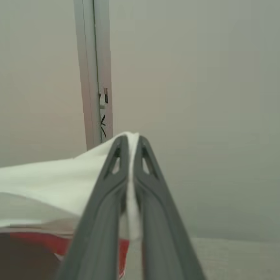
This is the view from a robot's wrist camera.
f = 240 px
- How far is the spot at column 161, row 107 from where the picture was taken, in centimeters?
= 53
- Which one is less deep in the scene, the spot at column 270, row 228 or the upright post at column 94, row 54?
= upright post at column 94, row 54
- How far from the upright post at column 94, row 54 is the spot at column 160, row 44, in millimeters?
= 144
